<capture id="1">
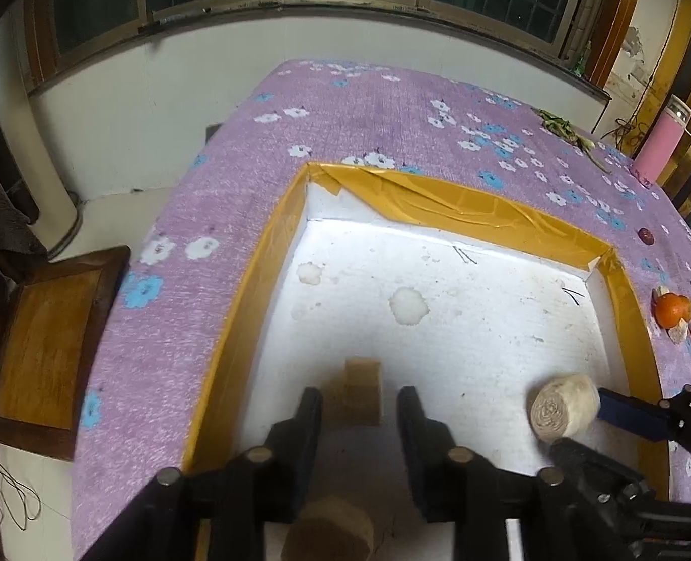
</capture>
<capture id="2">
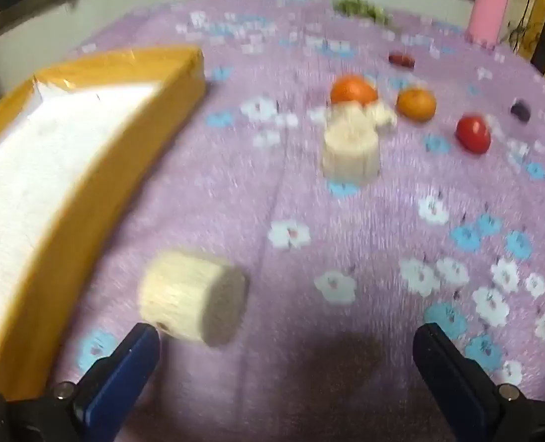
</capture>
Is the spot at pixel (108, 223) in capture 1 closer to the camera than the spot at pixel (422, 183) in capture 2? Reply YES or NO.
NO.
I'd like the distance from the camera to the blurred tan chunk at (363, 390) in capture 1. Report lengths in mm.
114 millimetres.
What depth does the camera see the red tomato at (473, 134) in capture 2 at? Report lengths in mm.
185 millimetres.
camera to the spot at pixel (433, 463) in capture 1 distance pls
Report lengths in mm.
67 millimetres.
